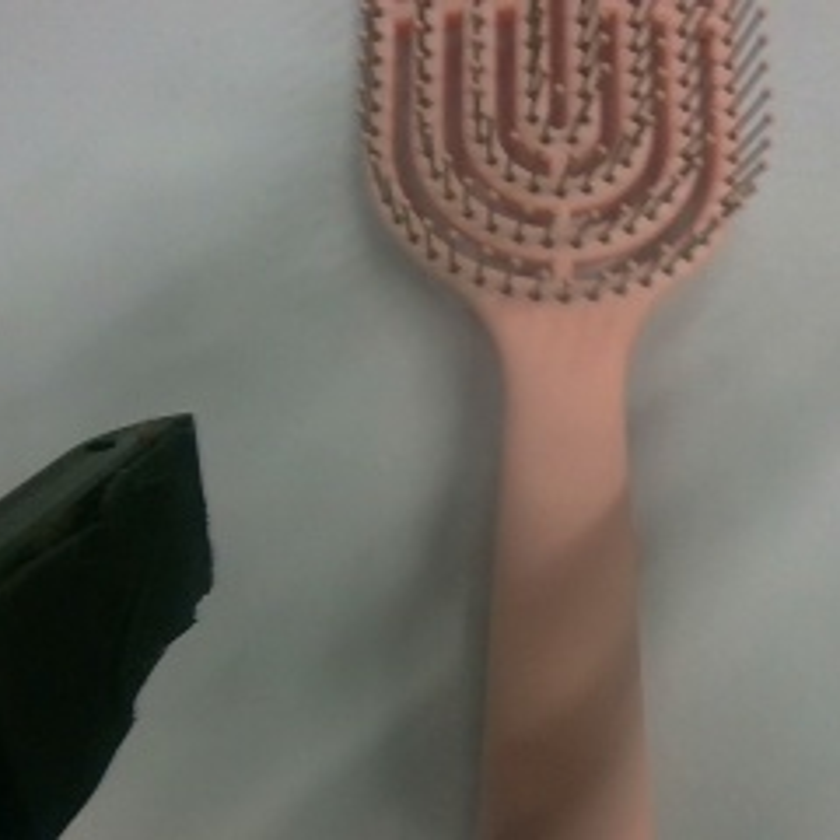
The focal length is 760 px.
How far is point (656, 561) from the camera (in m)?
0.15
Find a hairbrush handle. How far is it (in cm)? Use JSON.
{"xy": [561, 708], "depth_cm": 12.2}
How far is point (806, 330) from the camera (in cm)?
15.0
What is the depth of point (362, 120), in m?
0.15
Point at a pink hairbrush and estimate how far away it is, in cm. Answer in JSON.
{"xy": [568, 117], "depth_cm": 13.9}
